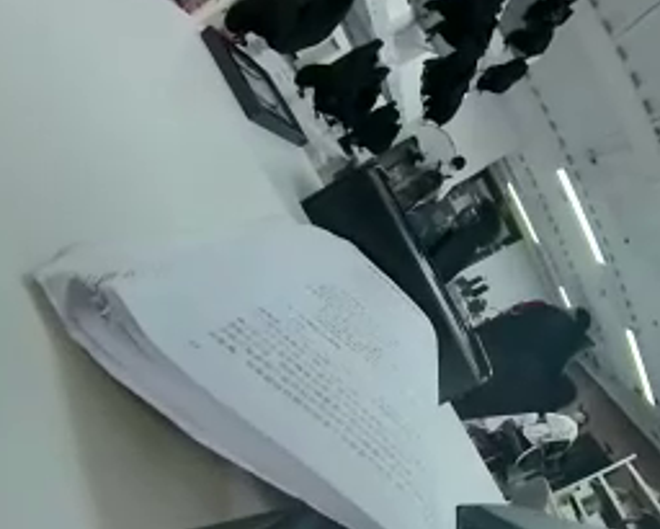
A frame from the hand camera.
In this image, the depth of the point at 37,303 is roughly 9.6 cm.
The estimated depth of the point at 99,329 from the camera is 10.3 cm.
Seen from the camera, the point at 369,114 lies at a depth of 159.3 cm.
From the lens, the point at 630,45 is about 217.6 cm away.
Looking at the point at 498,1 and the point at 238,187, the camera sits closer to the point at 238,187.
